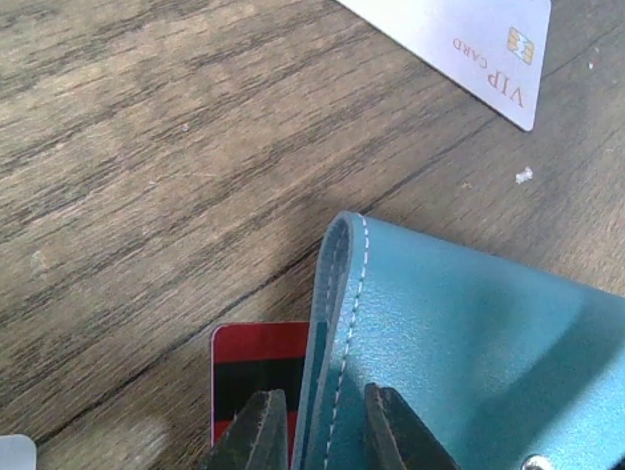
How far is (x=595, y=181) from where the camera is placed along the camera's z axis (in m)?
0.17

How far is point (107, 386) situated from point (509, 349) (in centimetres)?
8.2

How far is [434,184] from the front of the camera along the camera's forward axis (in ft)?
0.45

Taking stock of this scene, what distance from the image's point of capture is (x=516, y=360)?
11.2cm

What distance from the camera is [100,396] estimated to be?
91 mm

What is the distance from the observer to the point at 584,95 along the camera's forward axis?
17.7 centimetres

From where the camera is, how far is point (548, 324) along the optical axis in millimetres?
117

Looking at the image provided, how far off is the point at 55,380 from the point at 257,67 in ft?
0.24

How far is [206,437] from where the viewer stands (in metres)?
0.10

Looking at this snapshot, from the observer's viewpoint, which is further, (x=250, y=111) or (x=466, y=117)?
(x=466, y=117)

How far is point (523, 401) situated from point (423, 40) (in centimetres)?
9.6

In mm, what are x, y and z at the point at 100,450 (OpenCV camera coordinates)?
(-36, 37, 90)

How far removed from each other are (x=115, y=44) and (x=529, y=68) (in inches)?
4.93

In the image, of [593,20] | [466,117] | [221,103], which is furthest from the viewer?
[593,20]

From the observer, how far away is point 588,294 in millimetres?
127

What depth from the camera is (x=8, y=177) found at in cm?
8.9

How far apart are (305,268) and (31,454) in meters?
0.06

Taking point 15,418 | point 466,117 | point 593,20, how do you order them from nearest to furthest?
point 15,418, point 466,117, point 593,20

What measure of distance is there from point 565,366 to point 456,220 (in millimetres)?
45

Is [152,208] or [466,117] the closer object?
[152,208]

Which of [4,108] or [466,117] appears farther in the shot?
[466,117]

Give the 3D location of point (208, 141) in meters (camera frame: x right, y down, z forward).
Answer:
(-0.021, -0.019, 0.108)

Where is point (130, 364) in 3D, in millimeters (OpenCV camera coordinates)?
(-33, 23, 94)
